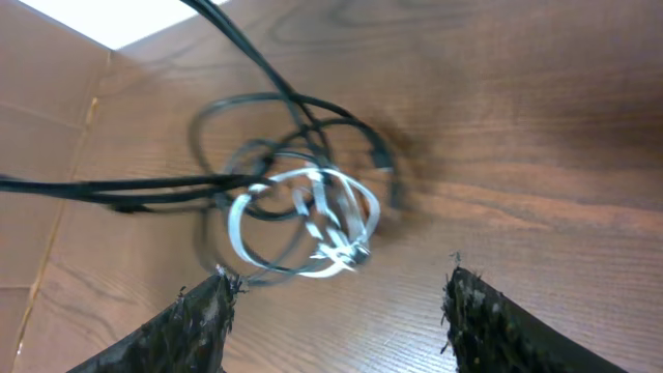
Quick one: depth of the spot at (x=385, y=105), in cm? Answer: 35.2 centimeters.
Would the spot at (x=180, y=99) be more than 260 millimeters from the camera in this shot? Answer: Yes.
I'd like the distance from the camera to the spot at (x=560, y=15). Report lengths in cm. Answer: 27.6 centimeters.
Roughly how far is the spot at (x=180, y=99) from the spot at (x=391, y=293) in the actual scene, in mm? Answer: 503 millimeters.
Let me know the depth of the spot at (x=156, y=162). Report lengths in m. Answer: 0.594 meters.
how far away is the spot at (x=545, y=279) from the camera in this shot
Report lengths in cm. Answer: 24.0 centimeters.
